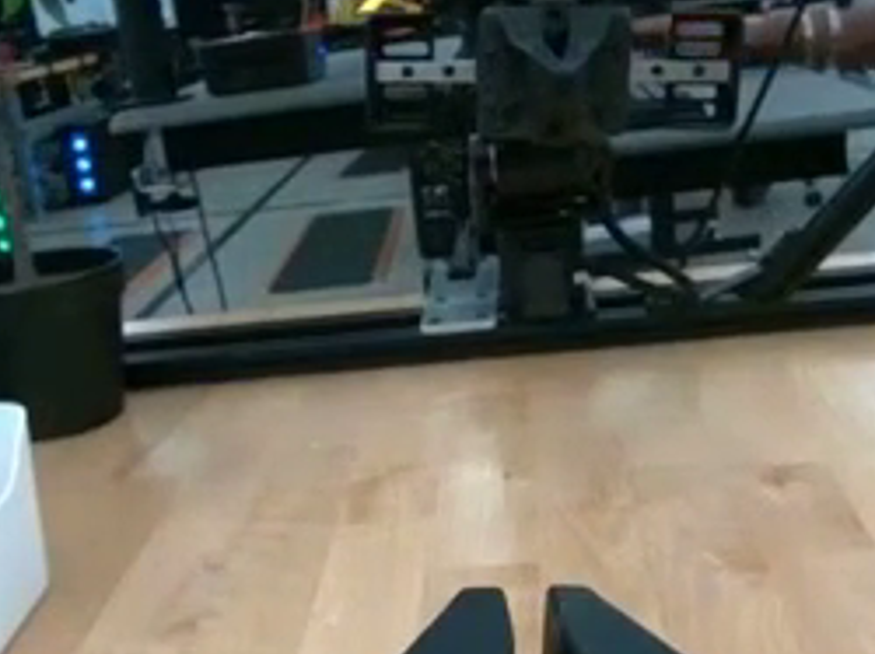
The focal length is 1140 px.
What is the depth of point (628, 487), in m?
0.55
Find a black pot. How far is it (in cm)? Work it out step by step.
Location: (36, 330)
Edges: (25, 283), (58, 434)
Span in pixels = √((58 - 25)² + (434 - 283)²) = 155 px
Real span ≈ 9.8 cm
Depth = focal length · real span / span in pixels = 1140 · 9.8 / 155 = 72.1 cm
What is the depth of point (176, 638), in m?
0.47
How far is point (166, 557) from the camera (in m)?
0.54
